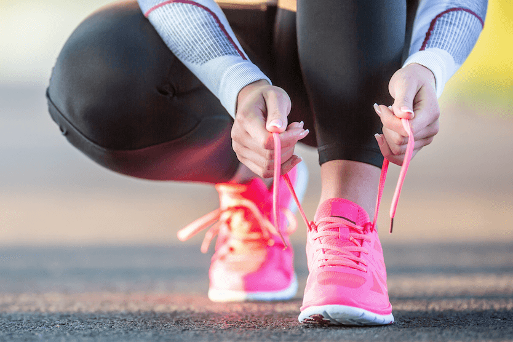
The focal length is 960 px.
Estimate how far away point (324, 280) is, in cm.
105.1
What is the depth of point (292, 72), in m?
1.301
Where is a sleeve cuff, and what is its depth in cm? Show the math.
Pixel: (435, 65)
Opposite edges: (416, 51), (450, 75)
Apparent span = sqrt((450 - 416)**2 + (75 - 51)**2) = 42 px
True span ~ 4.8 cm
Depth = focal length * true span / apparent span = 960 * 4.8 / 42 = 109.7 cm
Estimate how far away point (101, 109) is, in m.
1.267
